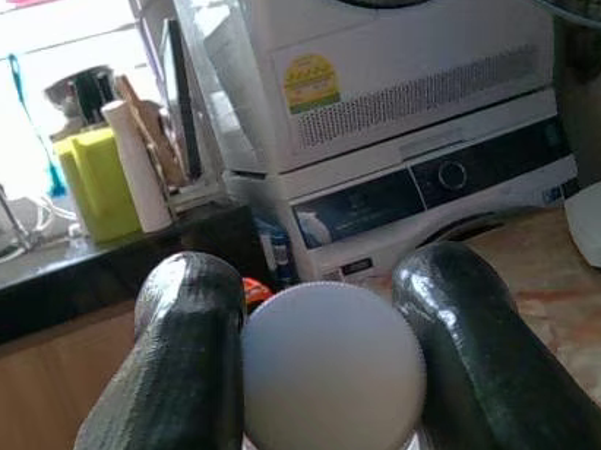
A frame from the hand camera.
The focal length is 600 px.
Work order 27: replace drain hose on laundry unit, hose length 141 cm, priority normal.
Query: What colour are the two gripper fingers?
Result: The gripper fingers are black.
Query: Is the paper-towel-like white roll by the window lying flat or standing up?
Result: Standing up, leaning slightly
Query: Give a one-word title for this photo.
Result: Gripping
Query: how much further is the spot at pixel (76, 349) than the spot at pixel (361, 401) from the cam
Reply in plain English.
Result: The extra depth of the spot at pixel (76, 349) over the spot at pixel (361, 401) is 92.1 cm.
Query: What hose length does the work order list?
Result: The work order lists a hose length of 141 cm.
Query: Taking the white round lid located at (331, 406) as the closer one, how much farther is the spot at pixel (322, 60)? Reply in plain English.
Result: Seen from the camera, the spot at pixel (322, 60) lies further off than the white round lid located at (331, 406) by about 83.6 cm.
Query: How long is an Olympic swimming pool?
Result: 50 metres
